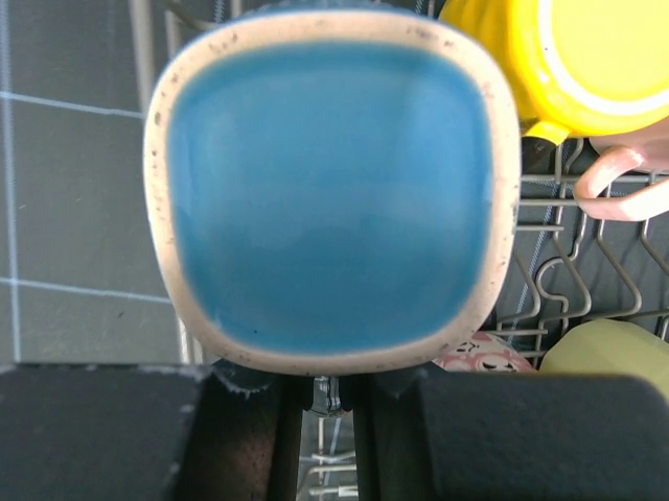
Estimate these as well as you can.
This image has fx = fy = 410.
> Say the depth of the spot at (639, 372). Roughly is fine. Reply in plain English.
Roughly 8 inches from the viewpoint.
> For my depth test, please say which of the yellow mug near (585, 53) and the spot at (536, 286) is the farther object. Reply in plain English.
the spot at (536, 286)
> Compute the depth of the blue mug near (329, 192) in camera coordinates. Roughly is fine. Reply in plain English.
Estimated at 2 inches.
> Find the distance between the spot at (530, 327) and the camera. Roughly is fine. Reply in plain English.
Somewhere near 10 inches.
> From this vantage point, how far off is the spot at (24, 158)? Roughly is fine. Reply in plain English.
I'd estimate 9 inches.
